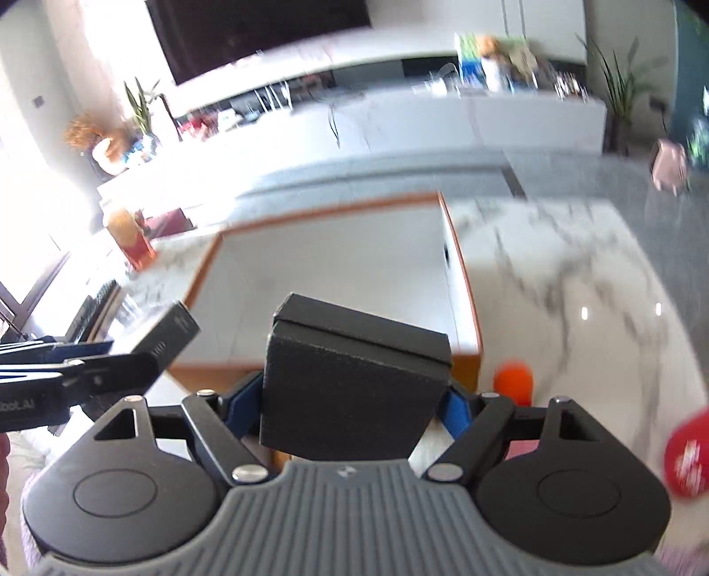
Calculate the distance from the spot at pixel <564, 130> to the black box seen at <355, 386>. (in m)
about 1.925m
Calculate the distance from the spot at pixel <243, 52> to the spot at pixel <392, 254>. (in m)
about 1.758m
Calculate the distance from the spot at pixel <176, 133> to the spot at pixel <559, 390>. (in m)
about 2.335m
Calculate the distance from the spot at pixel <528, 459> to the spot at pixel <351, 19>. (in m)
about 1.913m
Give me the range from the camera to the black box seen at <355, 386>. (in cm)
about 10.9cm
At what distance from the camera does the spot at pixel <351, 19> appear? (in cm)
about 126.4cm
